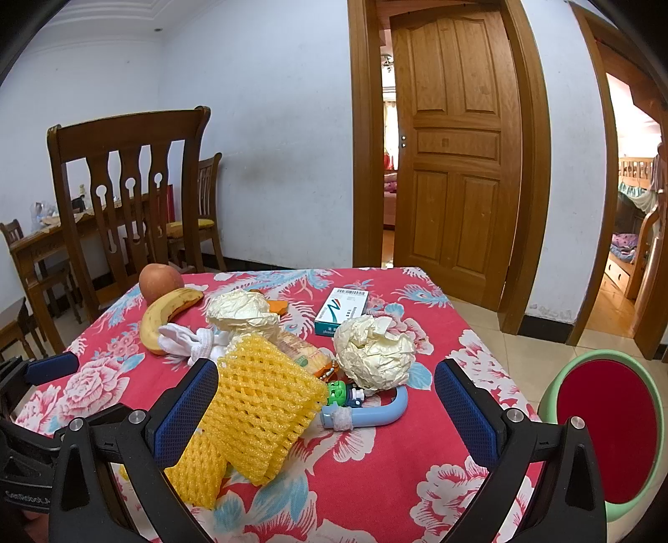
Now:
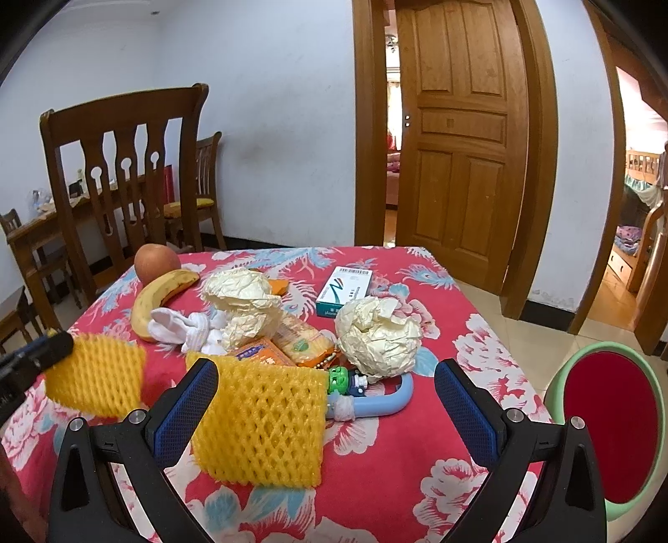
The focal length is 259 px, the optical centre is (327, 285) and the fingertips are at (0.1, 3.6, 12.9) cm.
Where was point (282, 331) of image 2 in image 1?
[283, 349]
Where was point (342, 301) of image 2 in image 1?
[339, 321]
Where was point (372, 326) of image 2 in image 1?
[367, 343]
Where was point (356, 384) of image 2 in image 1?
[353, 396]
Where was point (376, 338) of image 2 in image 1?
[372, 353]
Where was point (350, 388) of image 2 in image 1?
[347, 400]
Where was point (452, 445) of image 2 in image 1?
[446, 451]
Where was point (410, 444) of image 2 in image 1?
[405, 451]
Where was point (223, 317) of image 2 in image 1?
[226, 336]
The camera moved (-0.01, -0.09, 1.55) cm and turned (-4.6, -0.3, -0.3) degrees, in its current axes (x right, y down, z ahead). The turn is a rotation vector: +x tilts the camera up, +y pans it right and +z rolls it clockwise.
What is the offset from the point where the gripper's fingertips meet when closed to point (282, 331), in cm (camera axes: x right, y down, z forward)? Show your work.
Same point in image 1: (283, 349)
Lens distortion: small
Without the rotation = (283, 349) rotated by (4.6, 0.3, 0.3) degrees = (285, 327)
Disparity in y = 327 − 331 = -4 px, too small to triangulate
Depth ≈ 22.6 cm
Right of the camera ≈ -4.1 cm
Down from the camera ≈ 4.1 cm
From the fingertips = (right, down, depth) − fingertips = (-4.1, 4.1, 22.6) − (0.1, 3.6, 12.9) = (-4.2, 0.5, 9.7) cm
Would the fingertips close on that exact spot? no
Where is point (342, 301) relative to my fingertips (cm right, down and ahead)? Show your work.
Same point in image 1: (339, 321)
Lens distortion: small
Without the rotation = (339, 321) rotated by (4.6, 0.3, 0.3) degrees = (340, 300)
Disparity in x = 340 − 342 = -2 px, too small to triangulate
Depth ≈ 27.0 cm
Right of the camera = (x − centre x) × depth ÷ focal length = (342 − 327) × 27.0 ÷ 259 = 1.6 cm
Down from the camera = (y − centre y) × depth ÷ focal length = (301 − 285) × 27.0 ÷ 259 = 1.7 cm
From the fingertips = (right, down, depth) − fingertips = (1.6, 1.7, 27.0) − (0.1, 3.6, 12.9) = (1.5, -1.9, 14.1) cm
Would the fingertips close on that exact spot? no
